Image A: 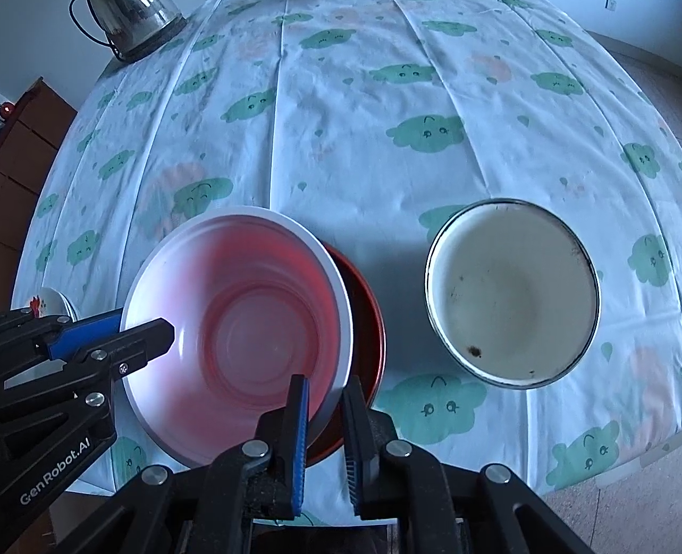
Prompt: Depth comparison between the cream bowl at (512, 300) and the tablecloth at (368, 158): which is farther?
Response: The tablecloth.

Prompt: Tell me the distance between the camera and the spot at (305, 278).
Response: 14.6 centimetres.

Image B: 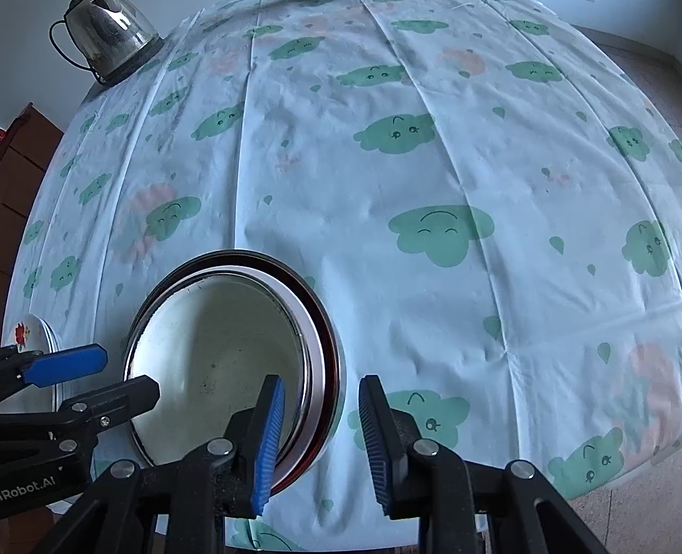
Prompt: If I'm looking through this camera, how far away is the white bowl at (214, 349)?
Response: 16.1 centimetres.

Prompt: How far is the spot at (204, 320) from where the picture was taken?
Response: 16.1 centimetres.

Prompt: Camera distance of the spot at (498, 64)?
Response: 26.1 centimetres.

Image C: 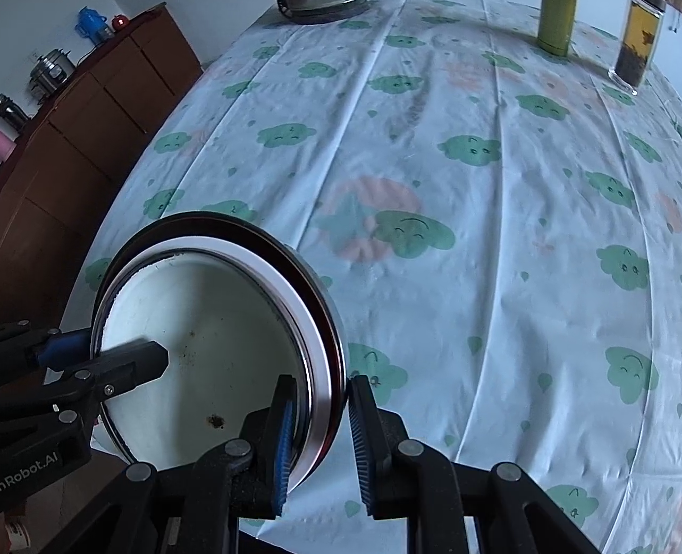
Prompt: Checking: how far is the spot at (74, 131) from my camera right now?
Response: 123.7 centimetres.

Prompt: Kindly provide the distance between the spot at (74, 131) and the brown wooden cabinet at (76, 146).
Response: 9.2 centimetres.

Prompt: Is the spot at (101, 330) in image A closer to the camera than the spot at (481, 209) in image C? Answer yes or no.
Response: Yes.

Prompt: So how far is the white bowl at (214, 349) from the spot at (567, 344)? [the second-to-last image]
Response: 20.7 centimetres.

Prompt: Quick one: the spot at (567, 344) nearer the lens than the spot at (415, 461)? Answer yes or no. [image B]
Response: No.

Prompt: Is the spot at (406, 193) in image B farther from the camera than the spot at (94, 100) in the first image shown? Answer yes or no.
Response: No.

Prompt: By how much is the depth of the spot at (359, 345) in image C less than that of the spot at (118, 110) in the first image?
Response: 16.5 centimetres.

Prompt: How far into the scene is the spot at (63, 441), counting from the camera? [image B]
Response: 7.1 centimetres.

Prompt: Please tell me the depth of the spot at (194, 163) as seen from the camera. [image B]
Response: 28.6 centimetres.

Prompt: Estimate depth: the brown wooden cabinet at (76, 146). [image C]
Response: 128.3 centimetres.

